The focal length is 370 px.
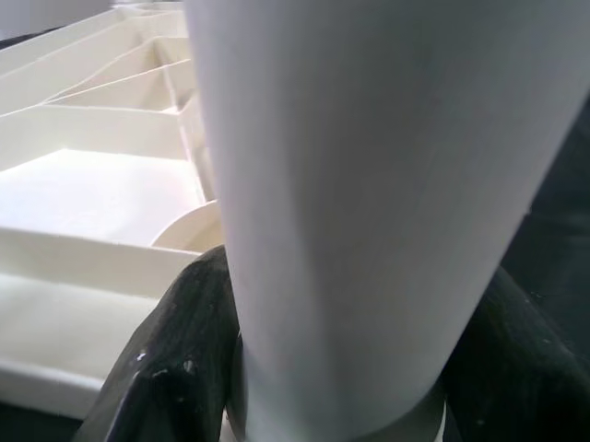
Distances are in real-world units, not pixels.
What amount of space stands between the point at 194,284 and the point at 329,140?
35mm

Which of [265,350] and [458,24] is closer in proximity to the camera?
[458,24]

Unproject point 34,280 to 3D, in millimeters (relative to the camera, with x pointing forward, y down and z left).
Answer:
(169, 30, 119)

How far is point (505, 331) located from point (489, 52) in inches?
1.62

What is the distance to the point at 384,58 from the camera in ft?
0.135

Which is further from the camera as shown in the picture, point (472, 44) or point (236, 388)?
point (236, 388)

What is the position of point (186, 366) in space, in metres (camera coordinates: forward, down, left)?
(0.055, 0.022, 0.016)

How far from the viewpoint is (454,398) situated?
0.062 m

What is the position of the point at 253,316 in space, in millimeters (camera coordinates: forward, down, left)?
(59, 16, 7)

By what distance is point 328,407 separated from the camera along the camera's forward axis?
0.192ft

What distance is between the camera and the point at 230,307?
0.215 feet

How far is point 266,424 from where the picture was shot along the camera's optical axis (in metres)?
0.064

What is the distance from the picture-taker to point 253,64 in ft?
0.152

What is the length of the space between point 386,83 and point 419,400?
51mm

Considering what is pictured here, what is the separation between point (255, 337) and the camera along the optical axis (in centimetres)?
6.0

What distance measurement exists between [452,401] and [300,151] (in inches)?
1.95

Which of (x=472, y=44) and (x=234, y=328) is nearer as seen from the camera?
(x=472, y=44)

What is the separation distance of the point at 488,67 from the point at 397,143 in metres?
0.013

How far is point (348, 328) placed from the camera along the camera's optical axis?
0.169 feet

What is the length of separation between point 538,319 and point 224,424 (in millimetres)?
57

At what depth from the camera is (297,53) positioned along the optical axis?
43mm
